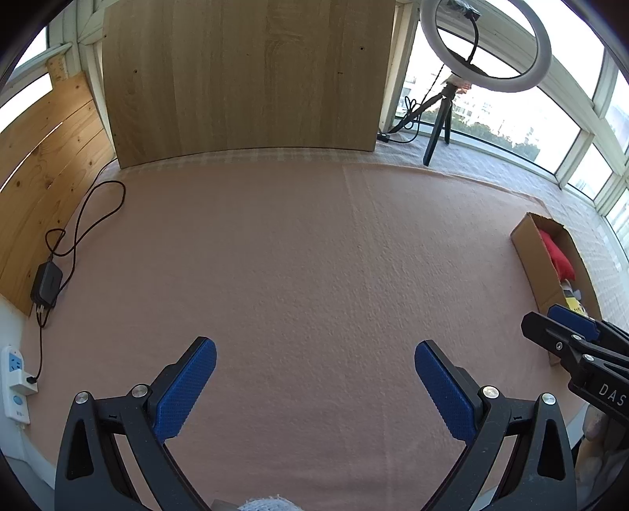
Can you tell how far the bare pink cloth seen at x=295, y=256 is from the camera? Approximately 281 mm.
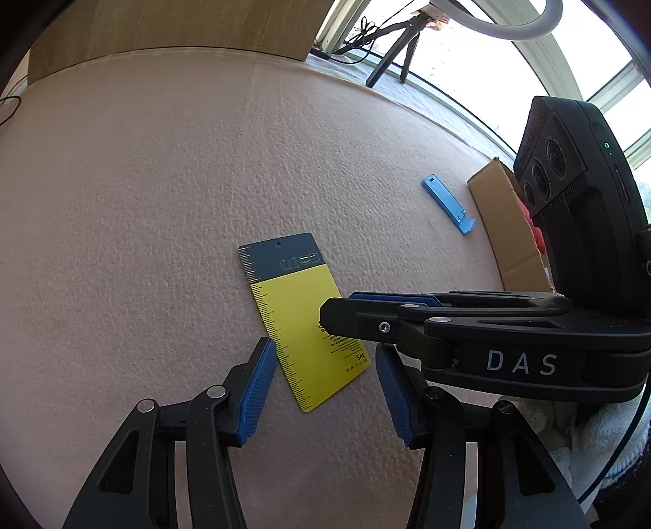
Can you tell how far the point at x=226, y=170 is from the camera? Approximately 154 mm.
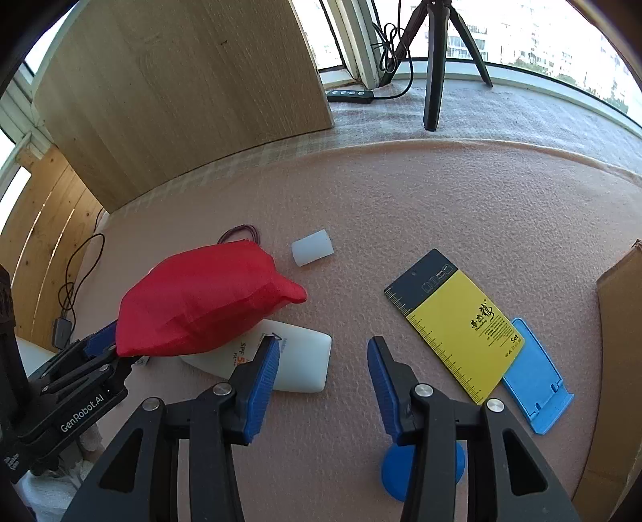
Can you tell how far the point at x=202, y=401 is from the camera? Approximately 68 mm.
